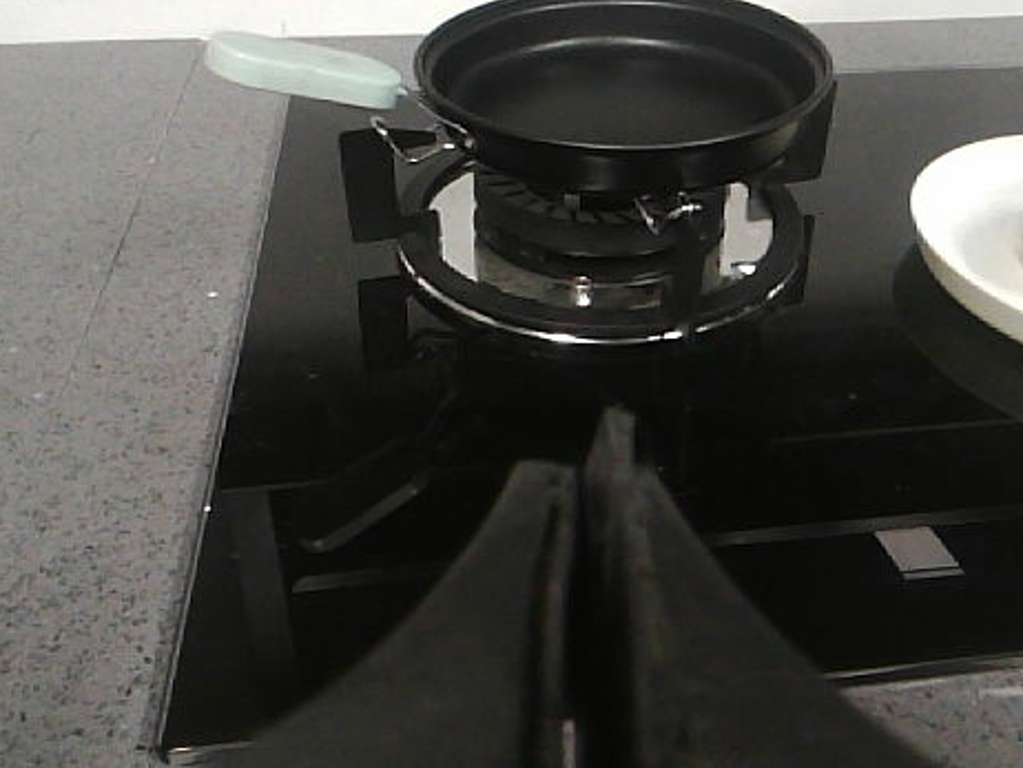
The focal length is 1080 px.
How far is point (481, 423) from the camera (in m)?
0.38
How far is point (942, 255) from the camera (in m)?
0.43
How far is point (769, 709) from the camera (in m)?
0.07
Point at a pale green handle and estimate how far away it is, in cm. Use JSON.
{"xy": [295, 67], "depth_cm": 29.5}
